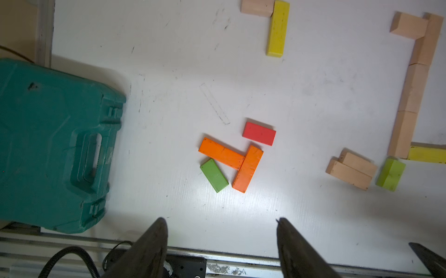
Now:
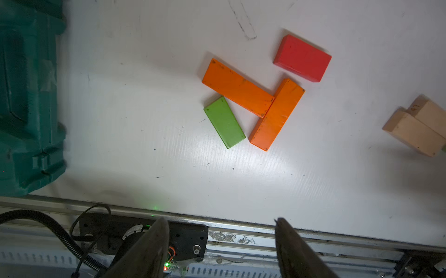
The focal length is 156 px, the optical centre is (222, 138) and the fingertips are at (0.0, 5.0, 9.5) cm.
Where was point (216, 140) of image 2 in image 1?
[209, 186]
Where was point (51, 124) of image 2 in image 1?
[105, 183]
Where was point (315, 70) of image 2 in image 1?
[267, 139]
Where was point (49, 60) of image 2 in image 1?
[111, 146]
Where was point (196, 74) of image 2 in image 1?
[195, 146]
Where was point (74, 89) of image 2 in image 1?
[119, 159]
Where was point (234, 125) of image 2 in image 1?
[220, 176]
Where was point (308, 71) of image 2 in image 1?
[263, 140]
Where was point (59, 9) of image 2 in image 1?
[119, 119]
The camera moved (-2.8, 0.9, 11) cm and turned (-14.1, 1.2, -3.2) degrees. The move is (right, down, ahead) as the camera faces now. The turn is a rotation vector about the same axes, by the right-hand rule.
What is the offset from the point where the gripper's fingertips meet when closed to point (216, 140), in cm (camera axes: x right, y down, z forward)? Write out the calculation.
Same point in image 1: (209, 186)
Lens distortion: small
Without the rotation = (209, 186) rotated by (14.1, -1.2, 3.2) degrees = (205, 145)
Disparity in x = 205 - 216 = -11 px
Pixels from centre = 205 - 222 = -17 px
Depth = (focal length * move right - pixels from centre * move ahead) / disparity = (156 * (-2.8) - (-17) * 11) / (-11) = (-436.8 - (-187)) / (-11) = -249.8 / (-11) = 22.7 cm
Right of the camera = (x - centre x) * depth / focal length = (216 - 222) * 22.7 / 156 = -0.9 cm
Down from the camera = (y - centre y) * depth / focal length = (140 - 138) * 22.7 / 156 = 0.3 cm
From the fingertips = (right, down, depth) - fingertips = (-0.9, 0.3, 22.7) - (0.0, 5.0, 9.5) = (-0.9, -4.7, 13.2) cm
Is that point where the fingertips would close? no
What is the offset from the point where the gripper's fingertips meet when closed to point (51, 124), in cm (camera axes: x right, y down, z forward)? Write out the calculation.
Same point in image 1: (105, 183)
Lens distortion: small
Without the rotation = (105, 183) rotated by (14.1, -1.2, 3.2) degrees = (103, 137)
Disparity in x = 103 - 51 = 52 px
Pixels from centre = 103 - 222 = -119 px
Depth = (focal length * move right - pixels from centre * move ahead) / disparity = (156 * (-2.8) - (-119) * 11) / 52 = (-436.8 - (-1309)) / 52 = 872.2 / 52 = 16.8 cm
Right of the camera = (x - centre x) * depth / focal length = (51 - 222) * 16.8 / 156 = -18.4 cm
Down from the camera = (y - centre y) * depth / focal length = (124 - 138) * 16.8 / 156 = -1.5 cm
From the fingertips = (right, down, depth) - fingertips = (-18.4, -1.5, 16.8) - (0.0, 5.0, 9.5) = (-18.4, -6.5, 7.3) cm
Is that point where the fingertips would close? no
